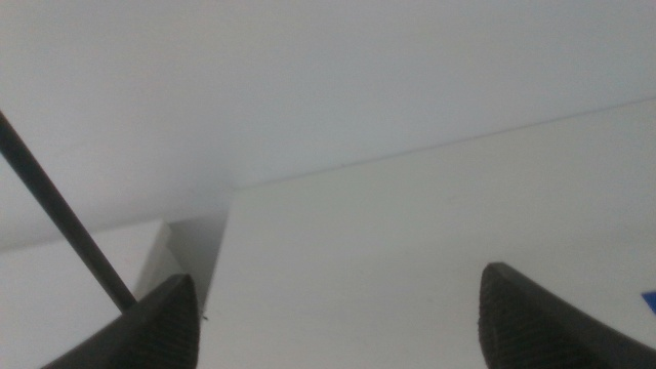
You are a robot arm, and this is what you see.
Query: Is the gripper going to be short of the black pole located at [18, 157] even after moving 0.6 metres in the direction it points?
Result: no
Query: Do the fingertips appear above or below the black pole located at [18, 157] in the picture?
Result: below
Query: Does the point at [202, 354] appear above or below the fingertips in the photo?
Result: below
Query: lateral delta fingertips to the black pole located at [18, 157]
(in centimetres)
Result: 26.2 centimetres to the left
